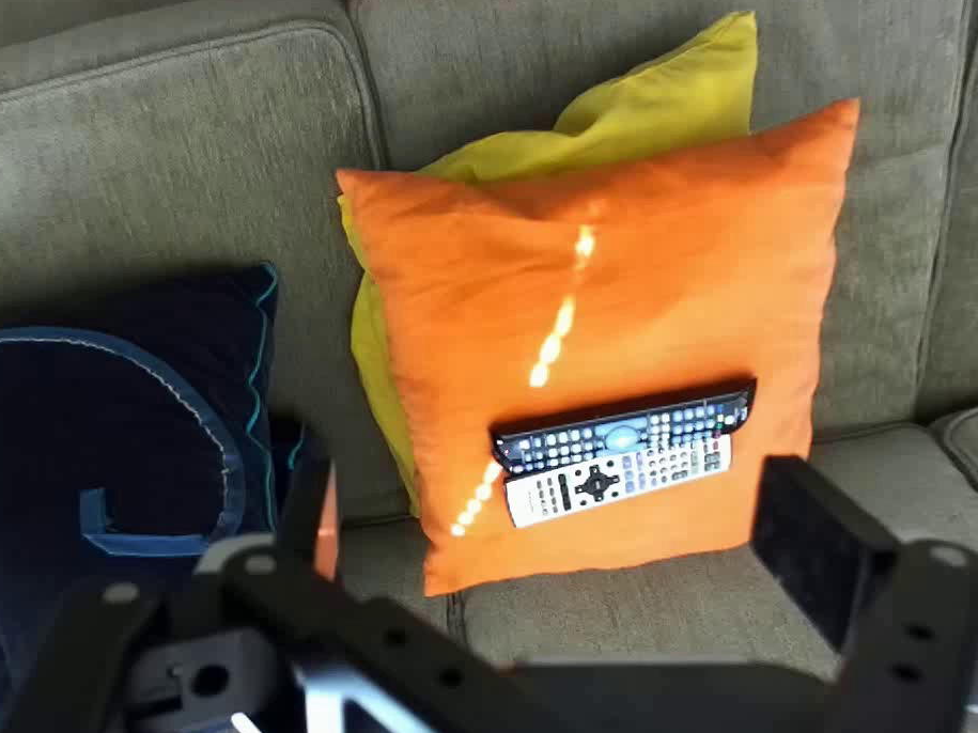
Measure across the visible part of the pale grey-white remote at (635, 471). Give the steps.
True span ≈ 19.1 cm
Edges: (509, 505), (730, 446)
Span in pixels = √((730 − 509)² + (505 − 446)²) = 229 px
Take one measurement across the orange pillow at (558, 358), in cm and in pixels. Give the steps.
True span ≈ 35.1 cm
Edges: (394, 381), (820, 322)
Span in pixels = √((820 − 394)² + (381 − 322)²) = 430 px
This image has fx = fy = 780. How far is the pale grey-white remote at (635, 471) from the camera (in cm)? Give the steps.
Depth = focal length × true span ÷ span in pixels = 780 × 19.1 ÷ 229 = 65.1 cm
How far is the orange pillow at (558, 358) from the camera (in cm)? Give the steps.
Depth = focal length × true span ÷ span in pixels = 780 × 35.1 ÷ 430 = 63.7 cm
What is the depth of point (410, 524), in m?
0.924
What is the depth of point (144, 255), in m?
0.750
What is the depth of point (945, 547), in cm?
11.6
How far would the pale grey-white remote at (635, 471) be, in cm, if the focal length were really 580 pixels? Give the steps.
Depth = focal length × true span ÷ span in pixels = 580 × 19.1 ÷ 229 = 48.4 cm
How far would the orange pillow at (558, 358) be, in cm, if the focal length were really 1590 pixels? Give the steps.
Depth = focal length × true span ÷ span in pixels = 1590 × 35.1 ÷ 430 = 129.8 cm
